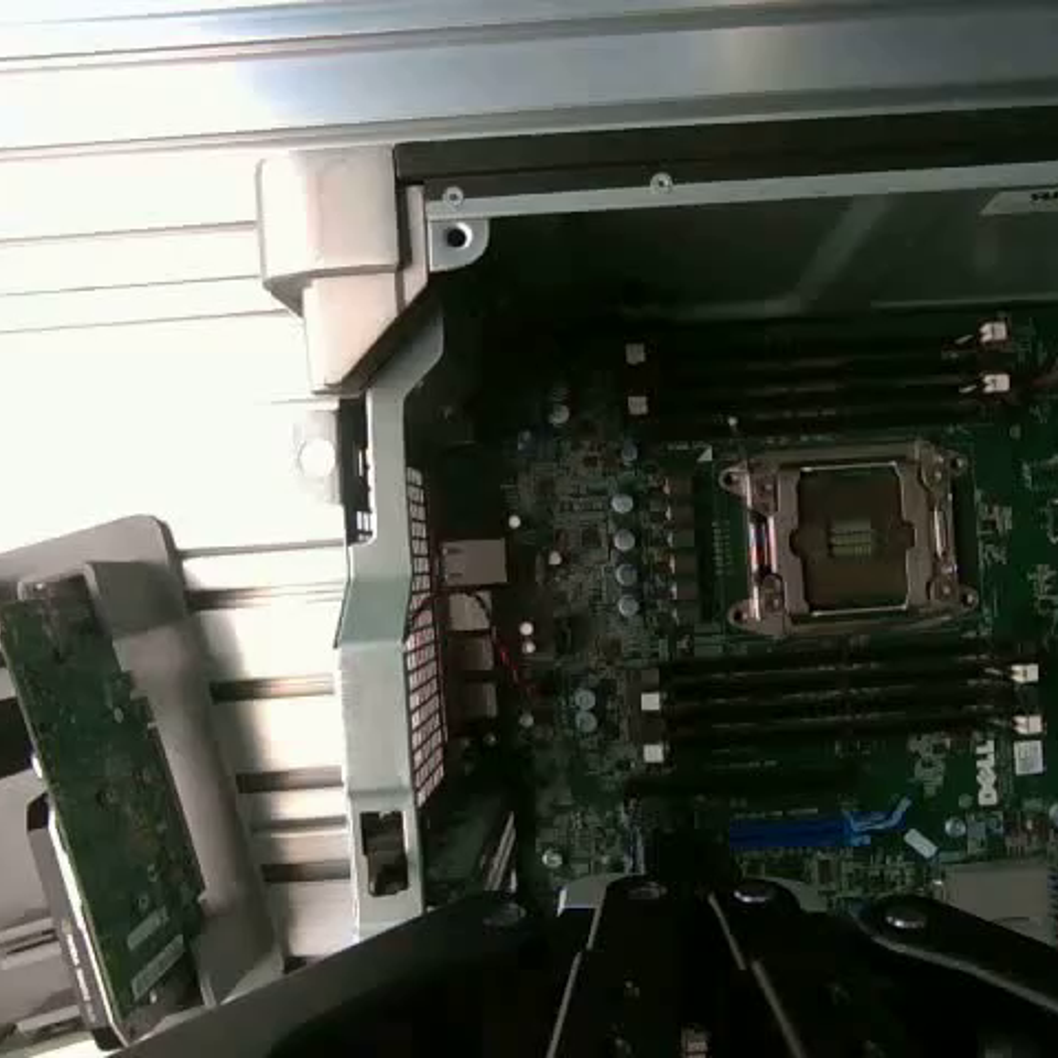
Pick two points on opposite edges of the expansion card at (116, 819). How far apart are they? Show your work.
True span ≈ 16.0 cm
Endpoints: (55, 585), (167, 1011)
Span in the image = √((167 - 55)² + (1011 - 585)²) = 440 px
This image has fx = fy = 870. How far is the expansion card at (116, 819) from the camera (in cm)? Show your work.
Distance = focal length · true span / span in the image = 870 · 16.0 / 440 = 31.6 cm
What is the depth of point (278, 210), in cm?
20.8
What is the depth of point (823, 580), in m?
0.351
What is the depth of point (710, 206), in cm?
22.1
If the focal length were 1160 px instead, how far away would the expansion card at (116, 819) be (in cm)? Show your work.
Distance = focal length · true span / span in the image = 1160 · 16.0 / 440 = 42.2 cm
